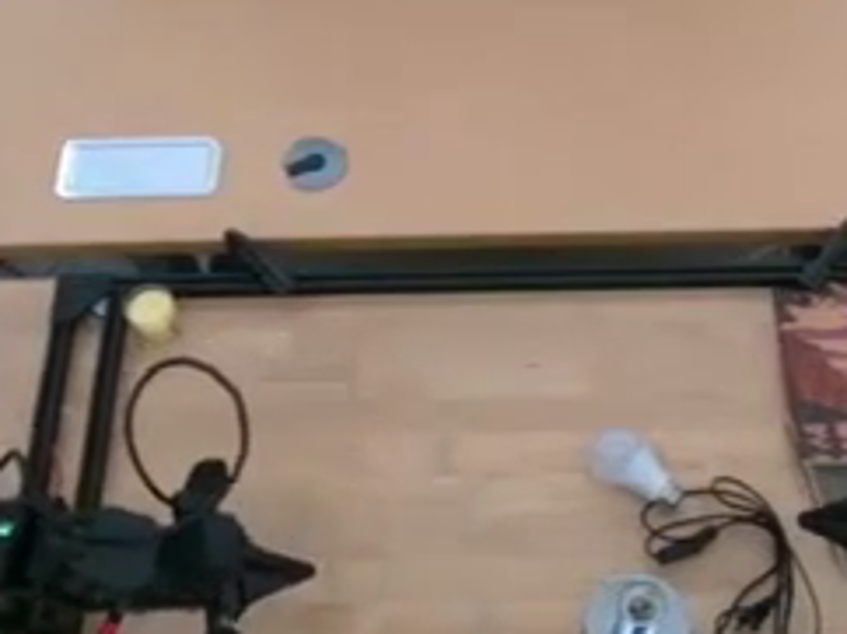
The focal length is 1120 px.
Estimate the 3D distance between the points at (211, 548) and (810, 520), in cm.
45.3
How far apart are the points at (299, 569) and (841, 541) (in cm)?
44.5
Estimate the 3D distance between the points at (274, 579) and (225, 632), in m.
0.073
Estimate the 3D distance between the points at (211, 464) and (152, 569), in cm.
10.6
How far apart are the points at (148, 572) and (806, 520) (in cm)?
50.9
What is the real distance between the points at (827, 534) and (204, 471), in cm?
50.5
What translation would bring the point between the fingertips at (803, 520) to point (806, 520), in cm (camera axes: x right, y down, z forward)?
0.1, -0.1, -0.7
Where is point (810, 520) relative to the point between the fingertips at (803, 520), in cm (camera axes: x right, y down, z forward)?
0.3, -0.1, -0.8
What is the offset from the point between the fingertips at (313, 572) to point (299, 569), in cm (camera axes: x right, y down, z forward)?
-1.0, -0.4, -1.2
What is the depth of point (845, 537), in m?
0.839
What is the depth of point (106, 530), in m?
0.793
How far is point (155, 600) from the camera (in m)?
0.878
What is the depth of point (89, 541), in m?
0.787
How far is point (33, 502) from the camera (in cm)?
84.3
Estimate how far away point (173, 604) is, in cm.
88.8
